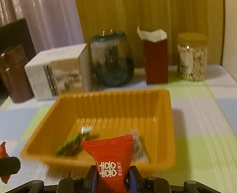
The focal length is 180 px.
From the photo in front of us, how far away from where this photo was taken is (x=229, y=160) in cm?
28.3

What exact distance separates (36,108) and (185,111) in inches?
17.17

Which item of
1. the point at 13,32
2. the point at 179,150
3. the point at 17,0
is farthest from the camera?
the point at 17,0

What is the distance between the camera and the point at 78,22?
1366mm

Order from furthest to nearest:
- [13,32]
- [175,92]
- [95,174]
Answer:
[13,32] > [175,92] > [95,174]

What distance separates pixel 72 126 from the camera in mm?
437

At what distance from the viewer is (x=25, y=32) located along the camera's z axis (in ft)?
2.947

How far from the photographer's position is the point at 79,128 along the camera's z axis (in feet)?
1.396

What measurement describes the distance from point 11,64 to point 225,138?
0.638m

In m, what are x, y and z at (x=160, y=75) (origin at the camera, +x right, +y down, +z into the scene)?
(0.123, -0.063, 0.526)

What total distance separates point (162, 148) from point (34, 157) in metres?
0.221

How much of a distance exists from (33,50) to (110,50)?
2.231 feet

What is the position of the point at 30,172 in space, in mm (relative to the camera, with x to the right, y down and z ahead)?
(-184, 153, 324)

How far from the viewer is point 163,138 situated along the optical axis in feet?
1.003

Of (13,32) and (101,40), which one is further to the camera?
(13,32)

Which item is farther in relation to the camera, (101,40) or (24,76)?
(24,76)

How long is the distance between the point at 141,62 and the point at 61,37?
3.460ft

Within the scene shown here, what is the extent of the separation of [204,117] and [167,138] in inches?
6.80

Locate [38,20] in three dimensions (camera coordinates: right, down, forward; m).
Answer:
(-0.661, -0.669, 1.361)

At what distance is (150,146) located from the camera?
34.5cm

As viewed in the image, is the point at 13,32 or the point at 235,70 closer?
the point at 235,70

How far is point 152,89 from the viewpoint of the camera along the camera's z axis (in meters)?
0.400

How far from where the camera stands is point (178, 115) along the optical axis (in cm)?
41.5
